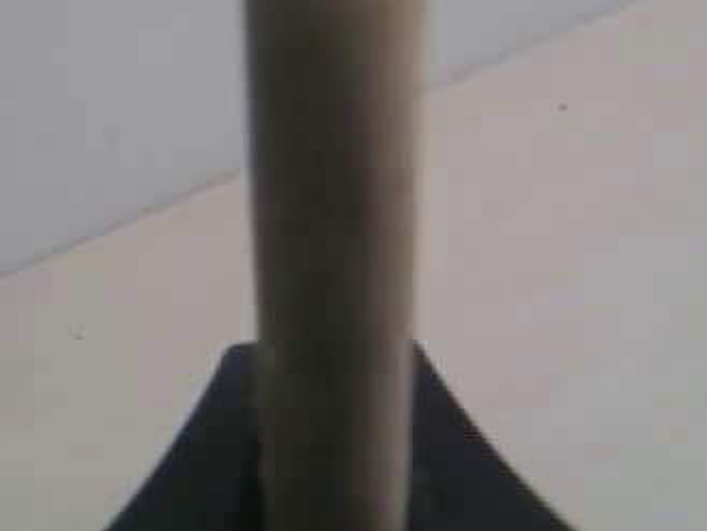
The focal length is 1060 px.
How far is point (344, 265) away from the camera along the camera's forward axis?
70 millimetres

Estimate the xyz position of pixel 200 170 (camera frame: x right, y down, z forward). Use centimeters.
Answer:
(-7.3, -4.5, 50.3)

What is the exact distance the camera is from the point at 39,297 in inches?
19.12

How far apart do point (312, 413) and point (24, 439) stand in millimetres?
358

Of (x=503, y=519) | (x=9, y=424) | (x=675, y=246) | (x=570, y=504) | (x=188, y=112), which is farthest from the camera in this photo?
(x=188, y=112)

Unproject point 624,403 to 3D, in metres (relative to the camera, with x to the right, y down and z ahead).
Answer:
(0.078, 0.039, 0.319)

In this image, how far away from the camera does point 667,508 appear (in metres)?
0.29

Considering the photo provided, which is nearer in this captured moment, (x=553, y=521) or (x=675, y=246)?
(x=553, y=521)

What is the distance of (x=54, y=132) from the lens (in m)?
0.48

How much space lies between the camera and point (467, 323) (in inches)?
14.49

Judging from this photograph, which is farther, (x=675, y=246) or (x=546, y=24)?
(x=546, y=24)

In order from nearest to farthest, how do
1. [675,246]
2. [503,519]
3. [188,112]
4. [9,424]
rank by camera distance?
[503,519] → [675,246] → [9,424] → [188,112]

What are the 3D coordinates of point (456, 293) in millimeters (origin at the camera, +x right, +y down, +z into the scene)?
(36, 10, 382)

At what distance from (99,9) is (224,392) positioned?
1.236 ft

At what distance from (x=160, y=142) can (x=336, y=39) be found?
1.448 ft

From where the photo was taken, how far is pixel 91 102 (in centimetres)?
47.3

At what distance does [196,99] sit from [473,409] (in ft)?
0.71

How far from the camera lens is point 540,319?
35.7 centimetres

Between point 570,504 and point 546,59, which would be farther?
point 546,59

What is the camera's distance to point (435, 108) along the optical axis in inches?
19.13

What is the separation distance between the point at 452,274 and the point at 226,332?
9.1 cm

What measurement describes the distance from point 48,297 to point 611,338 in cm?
26.2

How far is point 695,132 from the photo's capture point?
15.89 inches
